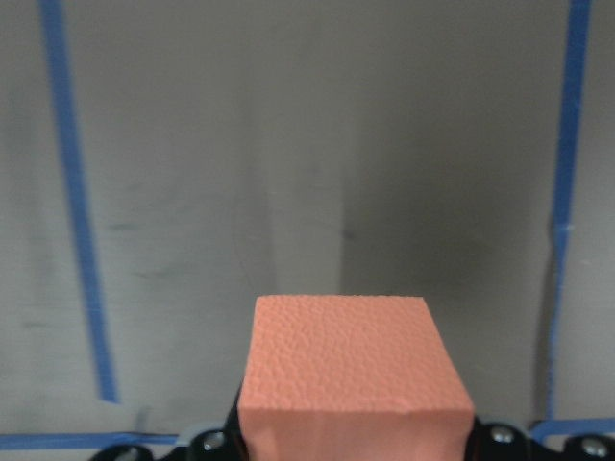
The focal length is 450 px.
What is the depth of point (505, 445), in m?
0.106
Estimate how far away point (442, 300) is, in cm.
23.2
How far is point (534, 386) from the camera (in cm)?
24.5
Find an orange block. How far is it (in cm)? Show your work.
Location: (353, 379)
Edges: (245, 378), (458, 378)
Size in pixels = 458 − 245 = 213 px
True size ≈ 5.6 cm
Distance from the camera = focal length × true size ÷ size in pixels = 450 × 5.6 ÷ 213 = 11.8 cm
